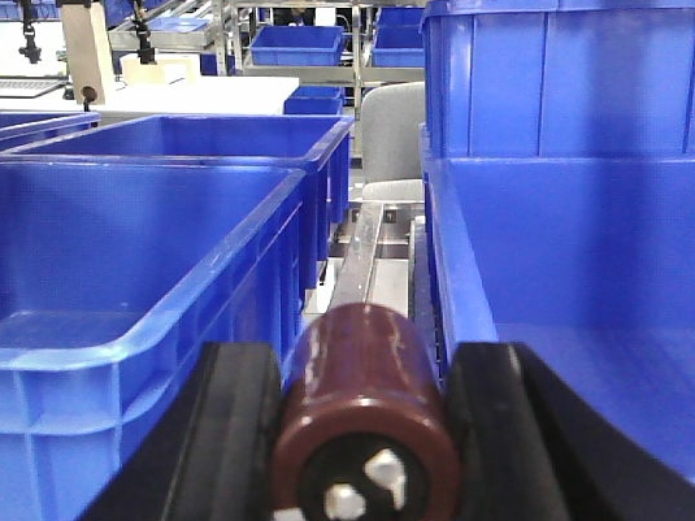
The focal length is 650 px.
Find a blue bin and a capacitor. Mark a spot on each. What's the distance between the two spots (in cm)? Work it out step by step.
Blue bin: at (52, 432), depth ≈ 23.8 cm
Capacitor: at (365, 422), depth ≈ 9.8 cm
Offset across the image ≈ 12.2 cm
Depth offset = 23.8 − 9.8 = 14.0 cm
Total distance = √(offset across the image² + depth offset²) = √(12.2² + 14.0²) = 18.6 cm
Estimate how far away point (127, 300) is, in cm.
65.3
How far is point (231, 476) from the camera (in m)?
0.080
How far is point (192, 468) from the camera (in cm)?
8.2
